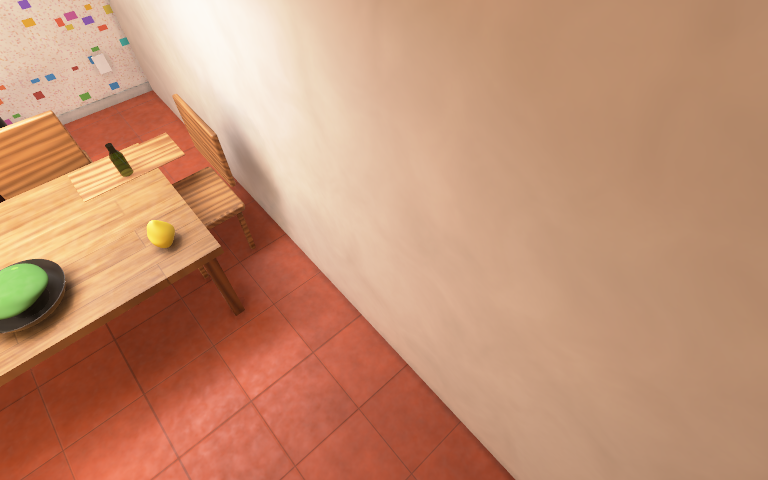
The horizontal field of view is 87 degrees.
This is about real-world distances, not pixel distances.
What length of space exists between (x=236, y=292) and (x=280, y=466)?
1154 millimetres

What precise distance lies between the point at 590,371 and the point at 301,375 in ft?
5.79

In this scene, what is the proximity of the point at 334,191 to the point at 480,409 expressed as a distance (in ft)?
4.27

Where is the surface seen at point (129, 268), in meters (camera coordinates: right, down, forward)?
(-1.270, 0.142, 2.023)

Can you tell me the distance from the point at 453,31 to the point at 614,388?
3.453 ft

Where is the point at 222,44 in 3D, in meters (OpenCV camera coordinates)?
(-0.801, -0.970, 2.011)

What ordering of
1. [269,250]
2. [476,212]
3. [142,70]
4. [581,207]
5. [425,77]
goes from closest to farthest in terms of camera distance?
1. [581,207]
2. [425,77]
3. [476,212]
4. [269,250]
5. [142,70]

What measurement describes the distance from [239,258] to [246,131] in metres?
0.96

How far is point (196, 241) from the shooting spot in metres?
2.13

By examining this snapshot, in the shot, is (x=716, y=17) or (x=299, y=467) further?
(x=299, y=467)

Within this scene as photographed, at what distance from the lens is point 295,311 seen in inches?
107.75

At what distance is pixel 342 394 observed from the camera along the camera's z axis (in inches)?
95.64

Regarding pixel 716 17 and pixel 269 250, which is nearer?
pixel 716 17

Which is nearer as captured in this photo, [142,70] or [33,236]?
[33,236]

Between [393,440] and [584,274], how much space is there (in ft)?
5.63

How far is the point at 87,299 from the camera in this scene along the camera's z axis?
1918mm

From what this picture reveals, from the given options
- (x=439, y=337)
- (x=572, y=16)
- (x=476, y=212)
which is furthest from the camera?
(x=439, y=337)

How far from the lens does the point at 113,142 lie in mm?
3657

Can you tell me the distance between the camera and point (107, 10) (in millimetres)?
3482

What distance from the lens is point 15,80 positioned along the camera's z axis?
3359mm

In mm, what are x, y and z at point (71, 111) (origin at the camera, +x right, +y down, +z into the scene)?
(-2896, -1191, 3755)

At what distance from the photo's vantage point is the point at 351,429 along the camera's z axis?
2318 millimetres

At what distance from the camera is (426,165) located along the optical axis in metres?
1.26
